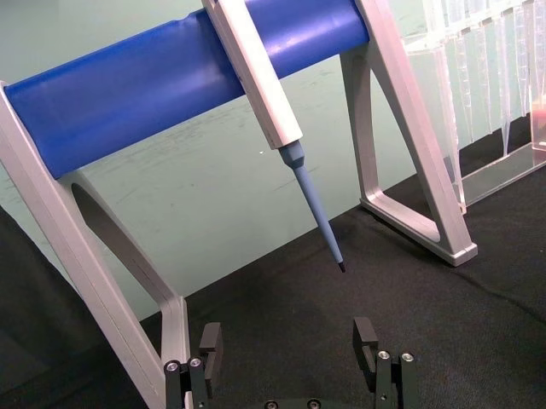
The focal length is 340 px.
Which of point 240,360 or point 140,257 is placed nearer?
point 240,360

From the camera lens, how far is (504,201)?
35.2 cm

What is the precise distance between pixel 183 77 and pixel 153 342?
277mm

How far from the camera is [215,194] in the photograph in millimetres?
679

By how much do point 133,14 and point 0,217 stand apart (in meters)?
0.392

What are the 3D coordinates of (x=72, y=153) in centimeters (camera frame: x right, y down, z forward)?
(-14.2, -3.2, 23.5)

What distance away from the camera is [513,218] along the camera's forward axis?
0.328 meters

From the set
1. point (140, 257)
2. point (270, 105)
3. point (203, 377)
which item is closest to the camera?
point (203, 377)

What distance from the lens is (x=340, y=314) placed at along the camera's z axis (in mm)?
301

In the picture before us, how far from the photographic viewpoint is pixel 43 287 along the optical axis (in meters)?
0.546

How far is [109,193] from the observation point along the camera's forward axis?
615 millimetres

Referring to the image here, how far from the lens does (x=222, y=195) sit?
68.4 centimetres

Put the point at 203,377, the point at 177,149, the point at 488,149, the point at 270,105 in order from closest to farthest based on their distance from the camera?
1. the point at 203,377
2. the point at 270,105
3. the point at 488,149
4. the point at 177,149

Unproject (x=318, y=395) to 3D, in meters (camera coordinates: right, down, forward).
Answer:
(0.032, 0.143, 0.243)

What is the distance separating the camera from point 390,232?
0.379 meters

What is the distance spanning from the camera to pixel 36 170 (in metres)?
0.226

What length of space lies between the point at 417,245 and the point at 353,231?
8.1cm

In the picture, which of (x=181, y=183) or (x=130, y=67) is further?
(x=181, y=183)

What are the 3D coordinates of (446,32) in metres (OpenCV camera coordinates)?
(0.157, -0.152, 0.304)

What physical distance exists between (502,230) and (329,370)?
212 mm

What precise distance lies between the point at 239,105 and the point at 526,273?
1.738ft

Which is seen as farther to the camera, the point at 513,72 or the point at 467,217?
the point at 513,72

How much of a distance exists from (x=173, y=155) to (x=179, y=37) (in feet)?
1.355
